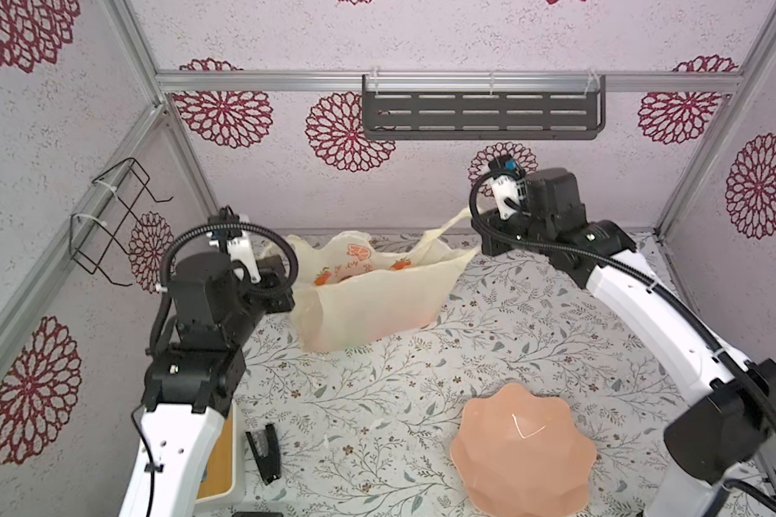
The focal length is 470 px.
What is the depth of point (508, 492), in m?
0.814
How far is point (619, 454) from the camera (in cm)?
87.5
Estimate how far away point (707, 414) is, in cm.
45.8
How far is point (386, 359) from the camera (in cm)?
100.0
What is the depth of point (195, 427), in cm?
44.5
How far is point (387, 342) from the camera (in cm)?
102.5
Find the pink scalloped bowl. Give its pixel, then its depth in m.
(512, 440), 0.891 m
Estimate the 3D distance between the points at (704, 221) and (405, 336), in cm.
78.3
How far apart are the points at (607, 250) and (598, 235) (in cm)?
2.4
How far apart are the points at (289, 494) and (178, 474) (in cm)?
45.7
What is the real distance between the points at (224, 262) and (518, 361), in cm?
67.7
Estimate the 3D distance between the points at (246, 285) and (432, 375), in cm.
49.4
